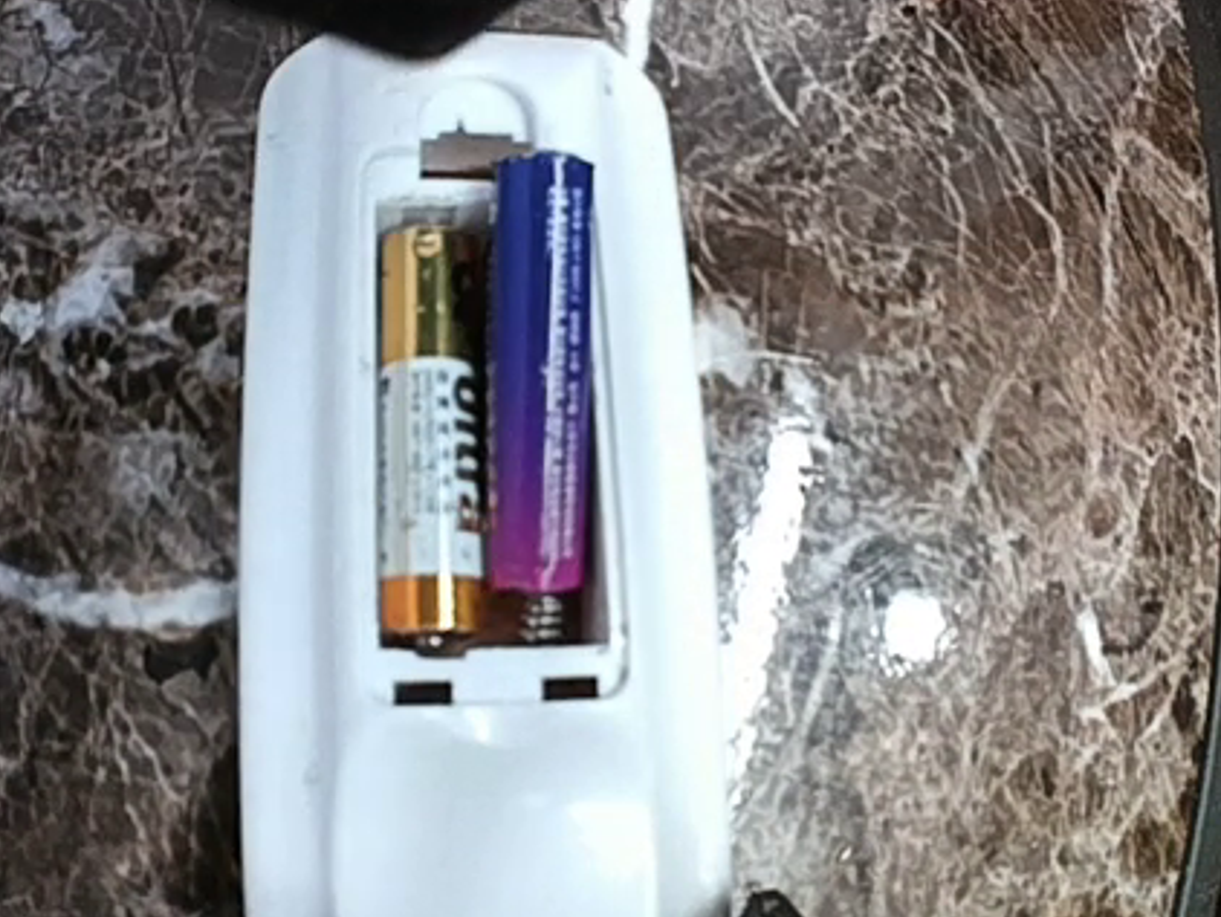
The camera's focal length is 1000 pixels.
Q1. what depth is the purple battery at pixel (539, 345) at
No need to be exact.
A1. approx. 10 cm

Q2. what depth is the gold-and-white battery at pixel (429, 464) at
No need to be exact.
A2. approx. 10 cm

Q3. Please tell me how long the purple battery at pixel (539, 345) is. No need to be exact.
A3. approx. 4 cm

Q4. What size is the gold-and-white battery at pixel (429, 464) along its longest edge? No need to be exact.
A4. approx. 4 cm

